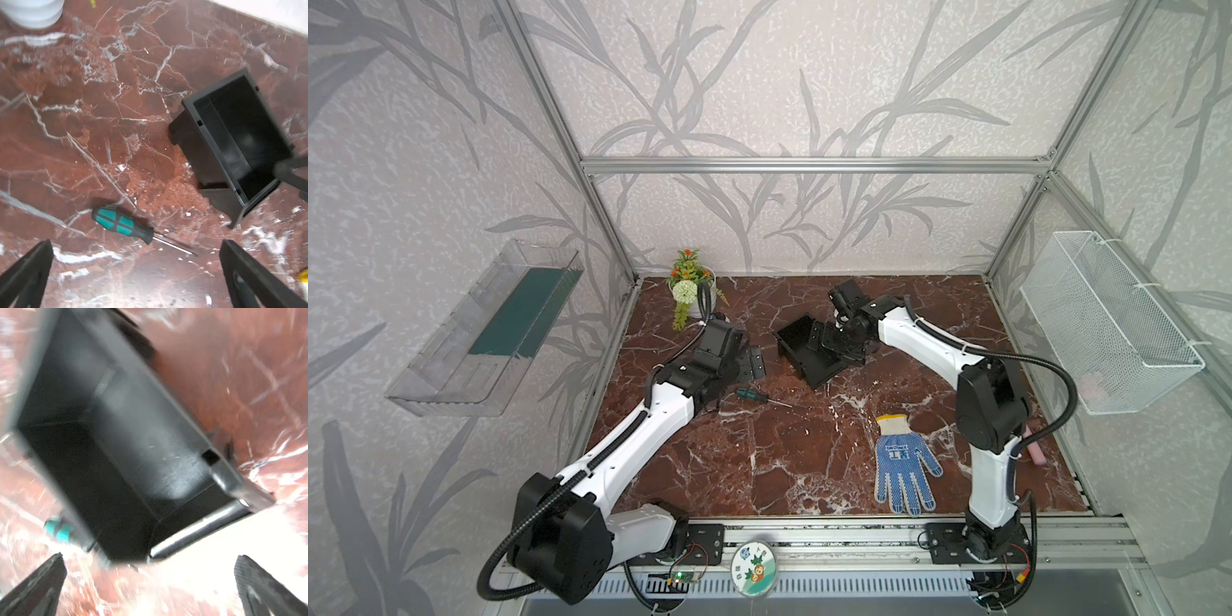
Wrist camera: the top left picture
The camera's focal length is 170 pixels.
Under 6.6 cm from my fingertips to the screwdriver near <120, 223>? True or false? False.
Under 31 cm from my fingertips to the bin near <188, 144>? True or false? True.
